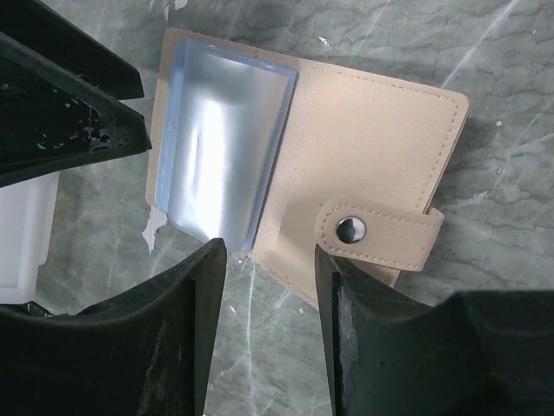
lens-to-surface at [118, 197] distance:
23.5 cm
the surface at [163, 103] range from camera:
19.8 cm
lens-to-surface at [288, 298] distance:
18.9 cm
